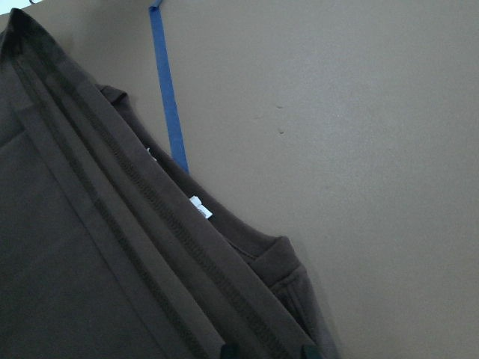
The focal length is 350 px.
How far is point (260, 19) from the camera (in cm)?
28.8
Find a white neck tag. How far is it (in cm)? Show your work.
Position in the image: (200, 209)
Opposite edges: (192, 197), (210, 218)
Size in pixels = √((210 - 192)² + (218 - 197)²) = 28 px
Physical size ≈ 1.9 cm
Depth = focal length · physical size / size in pixels = 350 · 1.9 / 28 = 23.8 cm
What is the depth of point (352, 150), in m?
0.23
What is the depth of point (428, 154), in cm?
22.0
